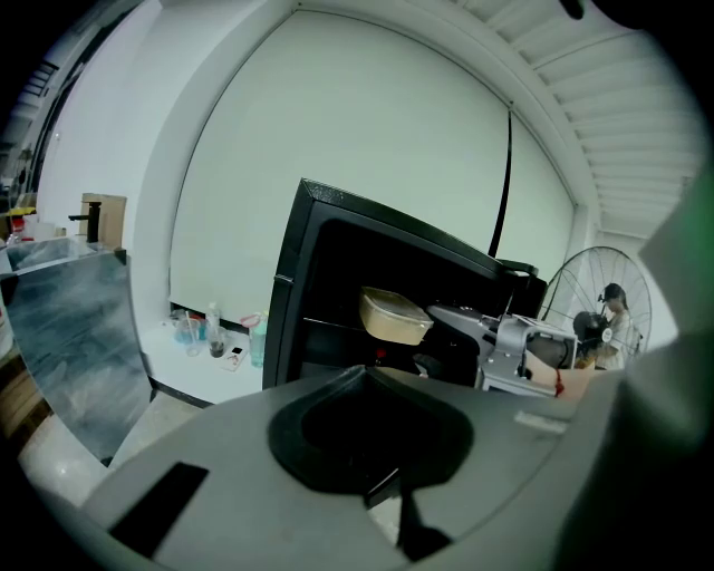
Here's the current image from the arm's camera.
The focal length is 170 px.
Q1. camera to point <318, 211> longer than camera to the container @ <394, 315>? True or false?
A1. False

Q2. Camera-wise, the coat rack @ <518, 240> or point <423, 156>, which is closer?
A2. Not in view

